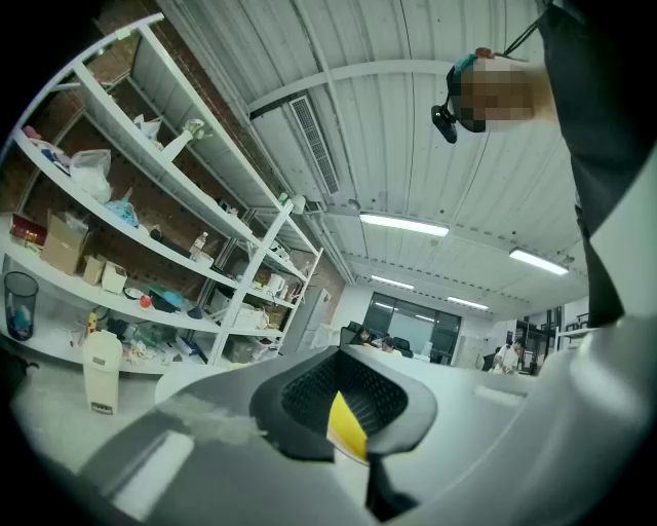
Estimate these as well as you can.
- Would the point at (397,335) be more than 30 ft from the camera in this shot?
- Nope
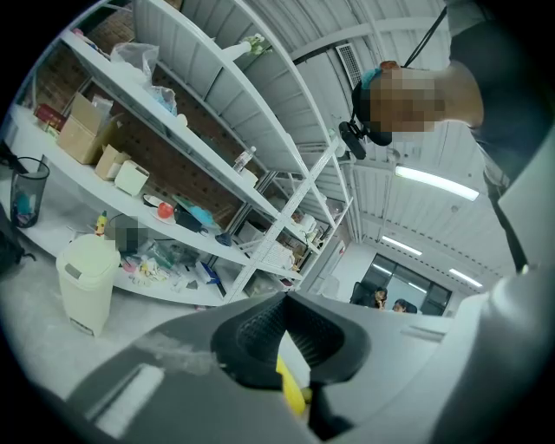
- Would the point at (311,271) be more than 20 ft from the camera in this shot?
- Nope
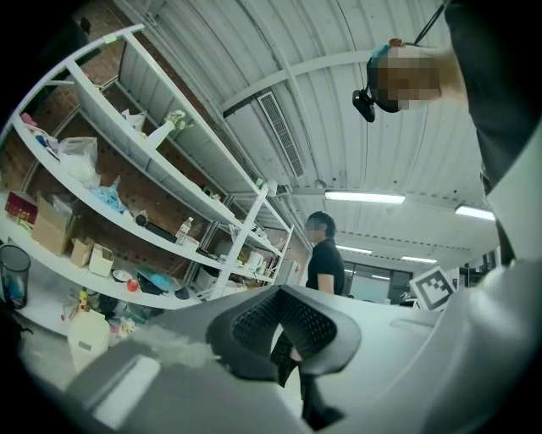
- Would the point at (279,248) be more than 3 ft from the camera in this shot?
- Yep
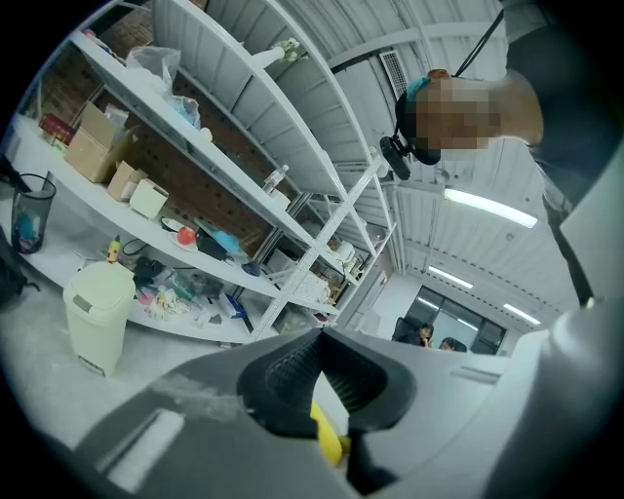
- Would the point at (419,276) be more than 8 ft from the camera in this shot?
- Yep
